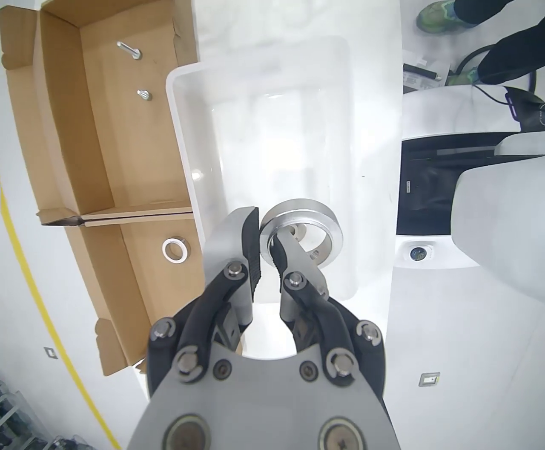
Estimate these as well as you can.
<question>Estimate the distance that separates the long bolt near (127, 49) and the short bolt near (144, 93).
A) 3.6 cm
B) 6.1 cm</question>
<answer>B) 6.1 cm</answer>
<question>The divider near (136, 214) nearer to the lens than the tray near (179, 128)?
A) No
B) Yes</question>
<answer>A) No</answer>
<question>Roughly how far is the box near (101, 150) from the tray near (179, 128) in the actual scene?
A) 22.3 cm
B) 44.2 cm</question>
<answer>A) 22.3 cm</answer>
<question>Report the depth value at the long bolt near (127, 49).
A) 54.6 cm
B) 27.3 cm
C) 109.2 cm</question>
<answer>B) 27.3 cm</answer>
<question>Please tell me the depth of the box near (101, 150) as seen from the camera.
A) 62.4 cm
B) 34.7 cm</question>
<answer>B) 34.7 cm</answer>
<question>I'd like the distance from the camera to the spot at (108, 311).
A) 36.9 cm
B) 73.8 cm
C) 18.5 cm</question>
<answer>A) 36.9 cm</answer>
